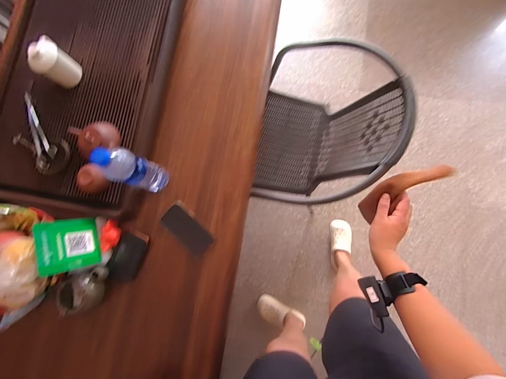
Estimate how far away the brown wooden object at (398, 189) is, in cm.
48.6
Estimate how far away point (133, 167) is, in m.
0.506
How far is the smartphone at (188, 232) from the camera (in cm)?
62.4
